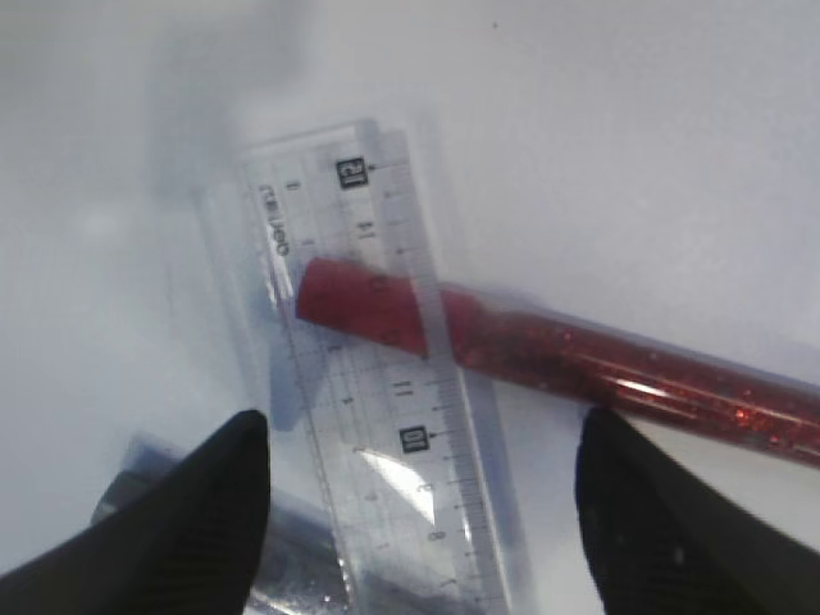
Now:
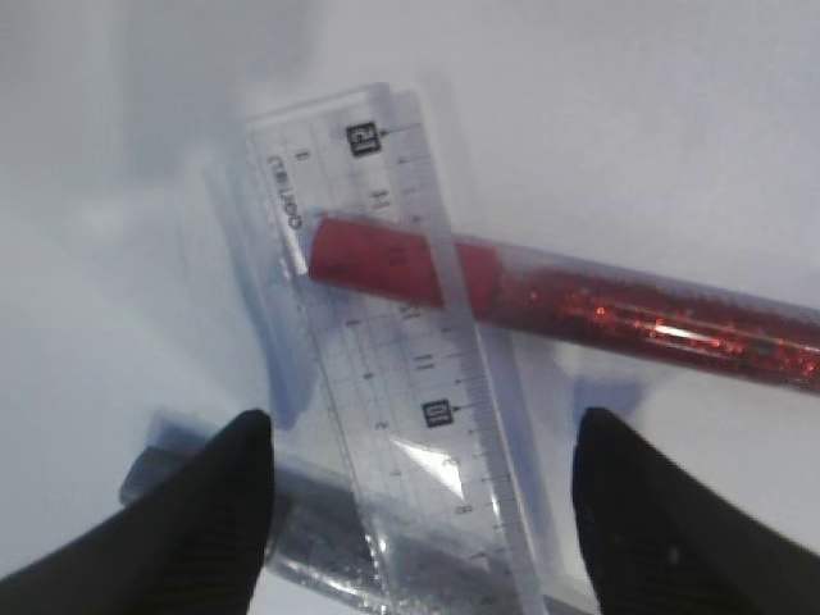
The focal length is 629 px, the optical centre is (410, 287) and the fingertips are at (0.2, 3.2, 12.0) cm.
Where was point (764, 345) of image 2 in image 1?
[720, 403]
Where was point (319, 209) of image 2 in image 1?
[307, 237]
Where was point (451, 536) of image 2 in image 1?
[423, 562]
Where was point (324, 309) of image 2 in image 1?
[308, 333]
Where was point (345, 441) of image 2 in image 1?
[322, 464]
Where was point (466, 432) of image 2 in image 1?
[441, 459]
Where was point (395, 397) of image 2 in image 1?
[373, 424]
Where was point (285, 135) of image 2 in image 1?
[276, 165]
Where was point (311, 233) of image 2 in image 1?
[300, 267]
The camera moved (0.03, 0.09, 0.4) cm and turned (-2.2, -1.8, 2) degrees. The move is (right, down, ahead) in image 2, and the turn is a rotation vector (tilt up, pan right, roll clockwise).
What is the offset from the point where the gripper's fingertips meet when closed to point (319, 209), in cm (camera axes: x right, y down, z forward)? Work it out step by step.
In image 1: (307, 237)
Lens distortion: small
With the camera's turn undone = (307, 237) rotated by (2.2, 1.8, -2) degrees = (325, 216)
Disparity in y = 216 - 209 = 7 px, too small to triangulate
Depth ≈ 10.8 cm
Right of the camera = (x - centre x) * depth / focal length = (319 - 410) * 10.8 / 629 = -1.6 cm
Down from the camera = (y - centre y) * depth / focal length = (209 - 287) * 10.8 / 629 = -1.3 cm
From the fingertips = (right, down, depth) - fingertips = (-1.6, -1.3, 10.8) - (0.2, 3.2, 12.0) = (-1.8, -4.5, -1.2) cm
Would the fingertips close on that exact spot? no
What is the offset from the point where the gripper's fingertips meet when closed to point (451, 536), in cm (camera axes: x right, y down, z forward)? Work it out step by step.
In image 1: (423, 562)
Lens distortion: small
With the camera's turn undone = (423, 562) rotated by (2.2, 1.8, -2) degrees = (451, 533)
Disparity in y = 533 - 536 = -3 px, too small to triangulate
Depth ≈ 12.8 cm
Right of the camera = (x - centre x) * depth / focal length = (451 - 410) * 12.8 / 629 = 0.8 cm
Down from the camera = (y - centre y) * depth / focal length = (536 - 287) * 12.8 / 629 = 5.1 cm
From the fingertips = (right, down, depth) - fingertips = (0.8, 5.1, 12.8) - (0.2, 3.2, 12.0) = (0.6, 1.9, 0.8) cm
Would the fingertips close on that exact spot? no
